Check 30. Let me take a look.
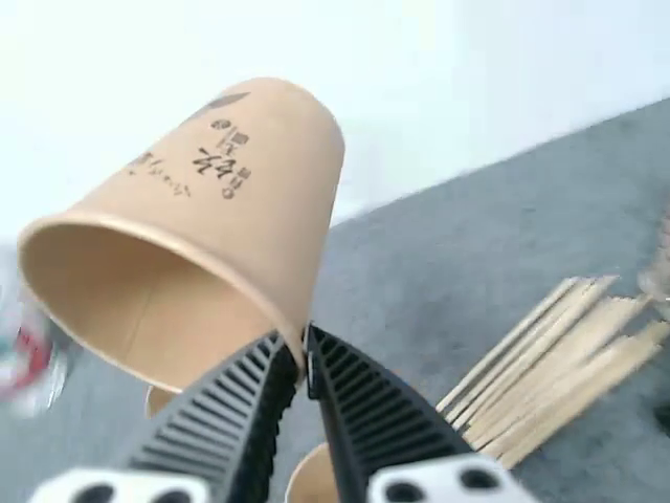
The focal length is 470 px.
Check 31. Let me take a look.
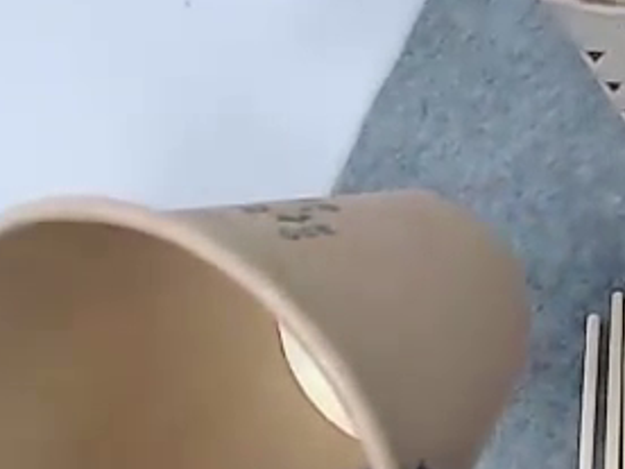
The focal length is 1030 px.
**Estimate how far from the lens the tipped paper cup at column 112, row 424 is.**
~7.2 inches.

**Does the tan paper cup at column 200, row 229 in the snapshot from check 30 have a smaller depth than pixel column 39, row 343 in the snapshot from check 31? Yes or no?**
Yes.

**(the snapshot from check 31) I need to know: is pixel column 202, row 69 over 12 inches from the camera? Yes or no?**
Yes.

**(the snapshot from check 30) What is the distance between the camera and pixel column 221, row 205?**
~4.4 inches.

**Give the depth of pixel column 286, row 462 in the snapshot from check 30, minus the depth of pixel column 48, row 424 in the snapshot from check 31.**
6.9 inches.

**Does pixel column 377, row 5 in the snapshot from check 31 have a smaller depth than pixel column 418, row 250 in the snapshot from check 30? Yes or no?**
No.

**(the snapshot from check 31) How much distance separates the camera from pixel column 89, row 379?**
~7.1 inches.

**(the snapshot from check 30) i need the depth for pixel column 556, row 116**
~20.3 inches.

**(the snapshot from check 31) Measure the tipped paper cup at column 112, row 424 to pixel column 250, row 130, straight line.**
~13.4 inches.

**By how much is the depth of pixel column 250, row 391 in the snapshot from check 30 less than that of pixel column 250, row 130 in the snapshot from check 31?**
16.4 inches.

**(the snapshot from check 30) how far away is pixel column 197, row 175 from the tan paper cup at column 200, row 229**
~0.8 inches.

